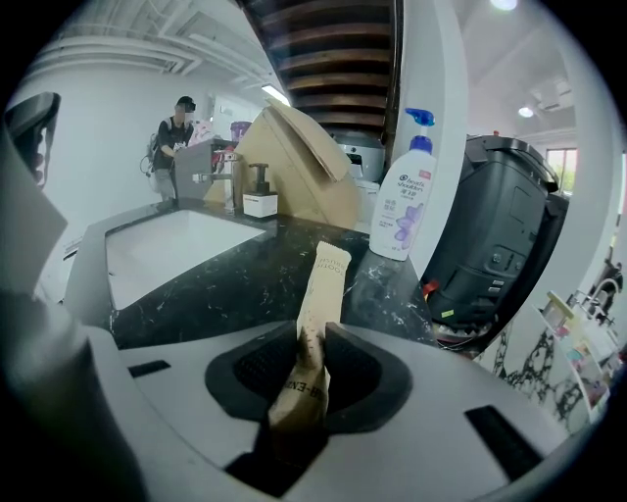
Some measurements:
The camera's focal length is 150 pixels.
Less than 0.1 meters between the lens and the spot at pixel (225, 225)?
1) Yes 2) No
2) No
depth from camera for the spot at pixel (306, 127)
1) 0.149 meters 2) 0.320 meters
2) 0.320 meters
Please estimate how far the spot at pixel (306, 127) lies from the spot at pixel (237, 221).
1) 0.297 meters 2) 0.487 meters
1) 0.297 meters
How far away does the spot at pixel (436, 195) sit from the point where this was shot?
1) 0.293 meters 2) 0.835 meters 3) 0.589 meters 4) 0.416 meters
4) 0.416 meters
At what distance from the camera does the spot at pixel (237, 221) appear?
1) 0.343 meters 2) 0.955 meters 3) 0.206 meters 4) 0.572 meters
1) 0.343 meters
